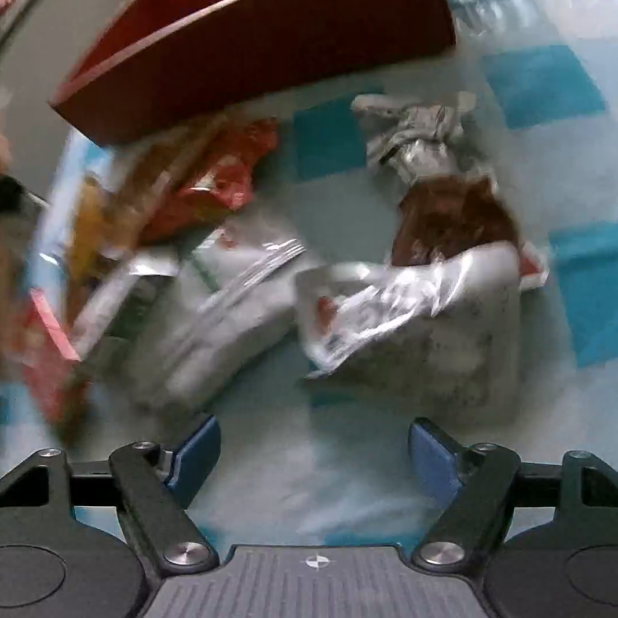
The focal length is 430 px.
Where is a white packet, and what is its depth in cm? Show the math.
Location: (428, 340)
Edges: (309, 357), (519, 329)
Apparent span = √((519 − 309)² + (357 − 329)²) = 212 px
True span ≈ 7.2 cm
Depth = focal length × true span ÷ apparent span = 430 × 7.2 ÷ 212 = 14.6 cm
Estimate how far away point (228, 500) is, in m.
0.189
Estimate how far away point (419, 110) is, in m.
0.179
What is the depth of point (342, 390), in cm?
17.5
